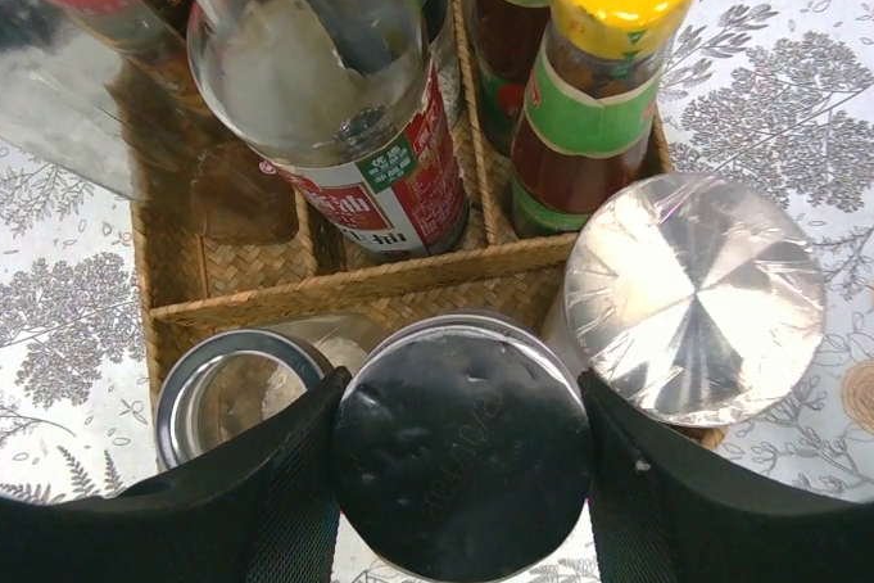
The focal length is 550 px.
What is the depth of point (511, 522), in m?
0.113
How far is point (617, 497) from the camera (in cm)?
9.7
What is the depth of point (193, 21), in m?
0.133
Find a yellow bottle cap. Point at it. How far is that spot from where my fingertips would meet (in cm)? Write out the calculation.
Where the fingertips would meet: pixel (468, 381), depth ~ 14.9 cm
Yellow bottle cap: pixel (619, 28), depth ~ 12.1 cm
Forward = object depth - fingertip depth = 12.1 - 14.9 = -2.8 cm
Right of the fingertips ~ 3.4 cm
Down from the fingertips ~ -8.1 cm
Total distance = sqrt(forward**2 + right**2 + down**2) = sqrt((-2.8)**2 + 3.4**2 + (-8.1)**2) = 9.2 cm
